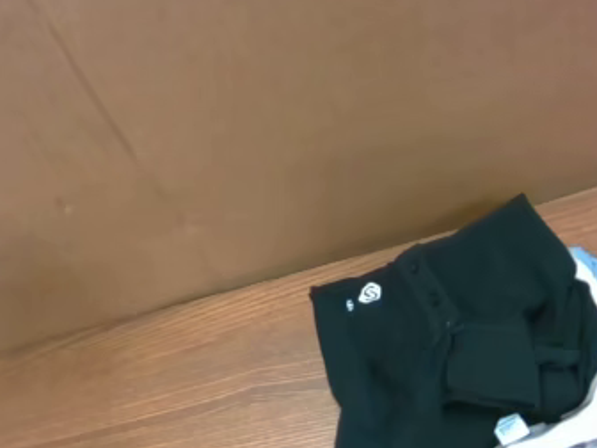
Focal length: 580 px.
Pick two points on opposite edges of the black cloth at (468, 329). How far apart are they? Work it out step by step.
Real size ≈ 26.5 cm
Edge pixels: (337, 428), (569, 254)
Size in the image = sqrt((569 - 337)^2 + (428 - 254)^2) = 290 px
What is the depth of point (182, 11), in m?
0.477
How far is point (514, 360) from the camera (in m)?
0.458
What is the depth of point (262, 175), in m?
0.644
